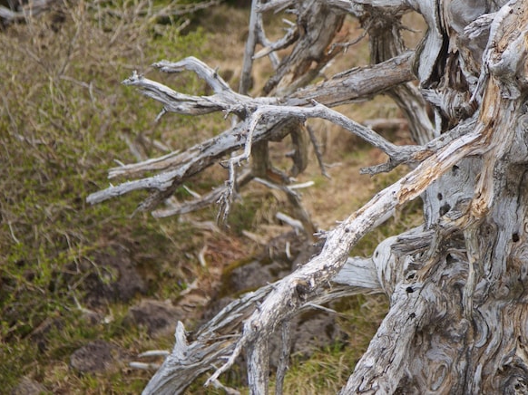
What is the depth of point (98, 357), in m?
5.27
